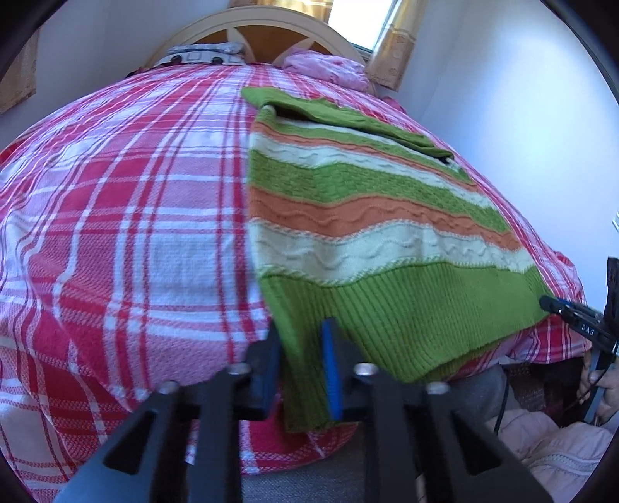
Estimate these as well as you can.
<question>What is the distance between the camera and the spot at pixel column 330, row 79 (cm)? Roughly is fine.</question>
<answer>108 cm</answer>
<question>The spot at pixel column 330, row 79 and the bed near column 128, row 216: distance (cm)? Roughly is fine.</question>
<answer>146 cm</answer>
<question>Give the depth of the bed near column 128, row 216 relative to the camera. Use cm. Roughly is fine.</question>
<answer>12 cm</answer>
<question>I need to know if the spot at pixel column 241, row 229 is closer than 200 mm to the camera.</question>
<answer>Yes</answer>
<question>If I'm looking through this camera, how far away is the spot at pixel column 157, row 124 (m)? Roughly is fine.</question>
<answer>0.22 m</answer>
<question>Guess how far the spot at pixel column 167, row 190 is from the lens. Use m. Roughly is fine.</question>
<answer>0.14 m</answer>
